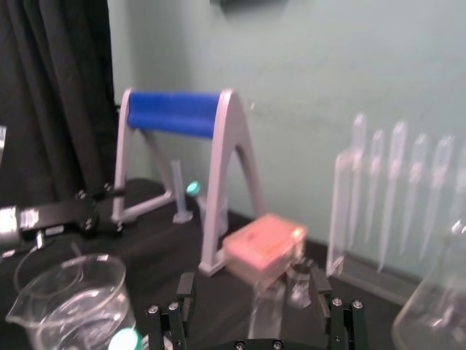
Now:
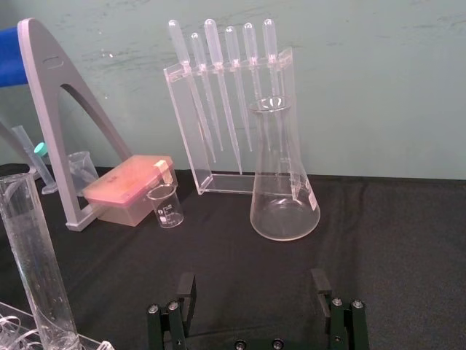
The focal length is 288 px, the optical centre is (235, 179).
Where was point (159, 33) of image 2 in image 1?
[307, 96]
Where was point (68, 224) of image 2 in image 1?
[200, 266]
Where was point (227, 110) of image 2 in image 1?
[388, 209]
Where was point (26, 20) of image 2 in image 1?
[228, 93]
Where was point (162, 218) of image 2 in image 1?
[294, 296]
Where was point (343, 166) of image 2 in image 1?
out of view
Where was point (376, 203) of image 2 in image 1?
out of view
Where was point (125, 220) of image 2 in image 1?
[254, 281]
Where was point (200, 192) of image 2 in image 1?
[330, 272]
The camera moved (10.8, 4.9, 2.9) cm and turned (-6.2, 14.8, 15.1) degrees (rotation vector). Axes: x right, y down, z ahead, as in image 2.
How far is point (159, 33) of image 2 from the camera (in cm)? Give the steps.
Same point in image 1: (307, 96)
Lens distortion: small
Without the rotation = (307, 96) rotated by (6.2, -14.8, -15.1) degrees = (205, 57)
Shift in x = 205 − 159 = 46 px
Pixels from centre = 205 − 235 = -30 px
Depth = (focal length × move right − pixels from centre × move ahead) / shift = (288 × 10.8 − (-30) × 2.9) / 46 = (3110.4 − (-87)) / 46 = 3197.4 / 46 = 69.5 cm
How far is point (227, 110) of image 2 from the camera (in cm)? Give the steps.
Same point in image 1: (388, 209)
Lens distortion: small
Without the rotation = (388, 209) rotated by (6.2, -14.8, -15.1) degrees = (302, 149)
Shift in x = 302 − 227 = 75 px
Pixels from centre = 302 − 235 = 67 px
Depth = (focal length × move right − pixels from centre × move ahead) / shift = (288 × 10.8 − 67 × 2.9) / 75 = (3110.4 − 194.3) / 75 = 2916.1 / 75 = 38.9 cm
